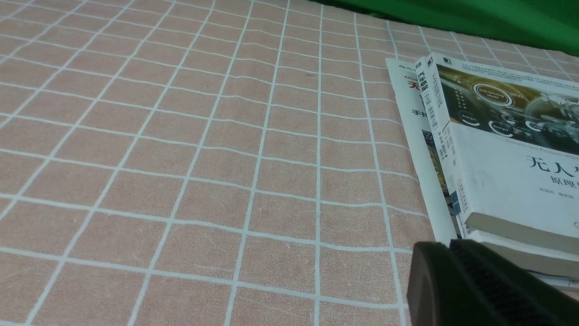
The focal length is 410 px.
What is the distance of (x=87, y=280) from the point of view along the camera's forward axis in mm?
250

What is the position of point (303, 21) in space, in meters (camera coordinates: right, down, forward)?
(0.018, -0.216, 0.605)

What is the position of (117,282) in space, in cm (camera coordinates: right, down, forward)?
(-10.7, 7.0, 25.1)

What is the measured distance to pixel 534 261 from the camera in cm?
27.6

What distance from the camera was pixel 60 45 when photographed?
452mm

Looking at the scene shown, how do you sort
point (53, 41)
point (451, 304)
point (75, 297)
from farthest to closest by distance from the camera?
point (53, 41) → point (75, 297) → point (451, 304)

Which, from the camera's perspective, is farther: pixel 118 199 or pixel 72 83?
pixel 72 83

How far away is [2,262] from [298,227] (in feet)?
0.63

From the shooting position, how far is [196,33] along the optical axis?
519 mm

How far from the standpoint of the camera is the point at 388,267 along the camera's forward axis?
0.29m

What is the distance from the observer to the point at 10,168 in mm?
309

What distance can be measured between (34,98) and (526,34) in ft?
2.25

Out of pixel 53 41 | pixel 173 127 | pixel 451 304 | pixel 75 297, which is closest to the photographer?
pixel 451 304

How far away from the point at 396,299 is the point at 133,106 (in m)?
0.29

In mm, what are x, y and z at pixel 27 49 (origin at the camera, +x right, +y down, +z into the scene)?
(-281, -126, 437)

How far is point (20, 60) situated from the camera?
420 mm

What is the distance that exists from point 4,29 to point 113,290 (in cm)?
38.7

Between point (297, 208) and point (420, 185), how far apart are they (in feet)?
0.36

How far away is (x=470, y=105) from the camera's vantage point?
1.284ft

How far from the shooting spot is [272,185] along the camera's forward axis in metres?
0.34

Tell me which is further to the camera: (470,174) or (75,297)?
(470,174)

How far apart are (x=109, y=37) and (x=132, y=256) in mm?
319

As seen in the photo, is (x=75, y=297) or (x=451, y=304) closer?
(x=451, y=304)
